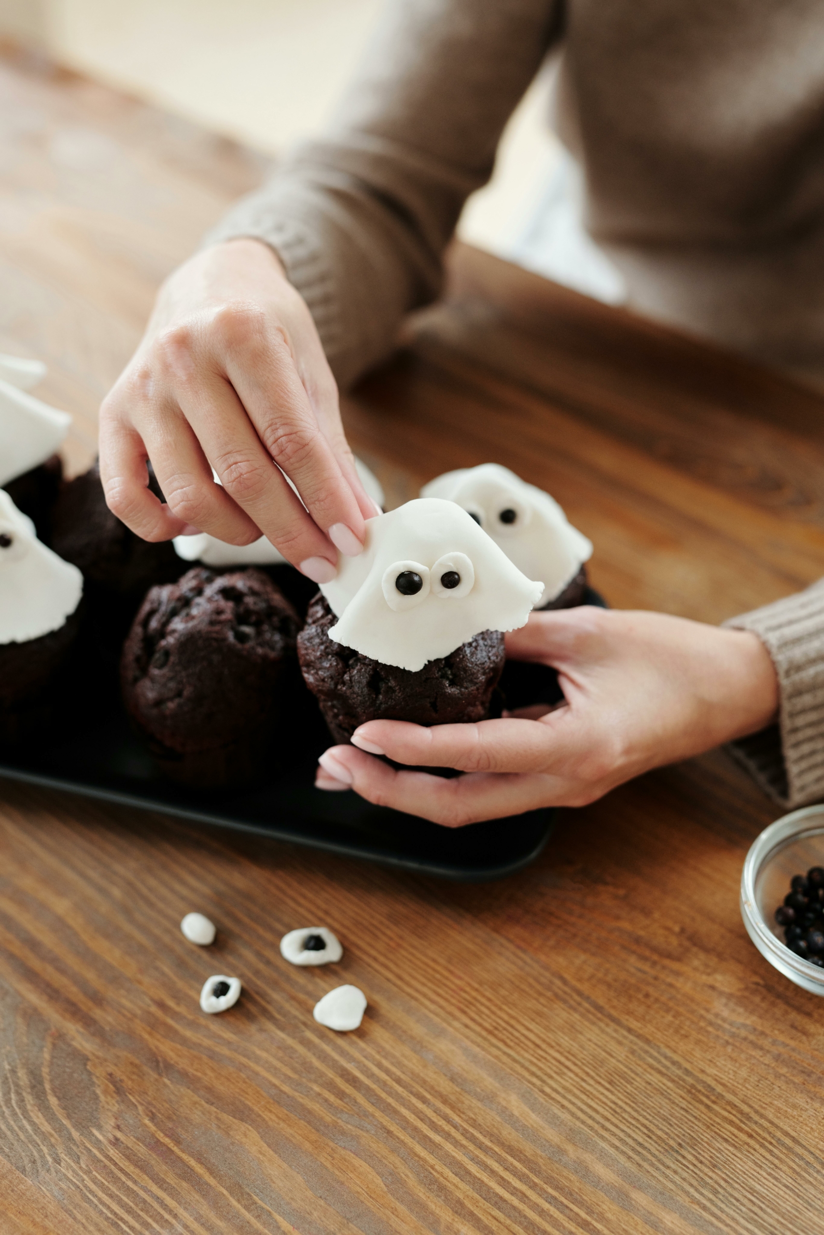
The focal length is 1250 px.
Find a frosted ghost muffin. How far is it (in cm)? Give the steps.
Location: (414, 623)
Opposite edges: (328, 724), (488, 536)
Size in pixels = sqrt((488 - 328)^2 + (724 - 536)^2) = 247 px
Actual size: about 7.5 cm
Depth = focal length * actual size / size in pixels = 1250 * 7.5 / 247 = 38.0 cm
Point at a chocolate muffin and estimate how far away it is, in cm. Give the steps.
Location: (210, 673)
Opposite edges: (200, 787), (222, 574)
Size in pixels = sqrt((222 - 200)^2 + (787 - 574)^2) = 214 px
Actual size: about 7.3 cm
Depth = focal length * actual size / size in pixels = 1250 * 7.3 / 214 = 42.6 cm
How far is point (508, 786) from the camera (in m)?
0.413
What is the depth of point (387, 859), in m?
0.431
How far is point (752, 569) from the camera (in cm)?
55.2
